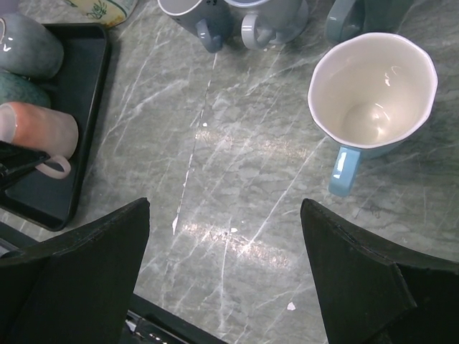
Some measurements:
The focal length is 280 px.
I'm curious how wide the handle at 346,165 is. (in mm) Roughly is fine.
16 mm
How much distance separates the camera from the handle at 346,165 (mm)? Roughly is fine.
207 mm
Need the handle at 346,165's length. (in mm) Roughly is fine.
37 mm
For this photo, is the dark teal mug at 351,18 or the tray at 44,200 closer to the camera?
The dark teal mug
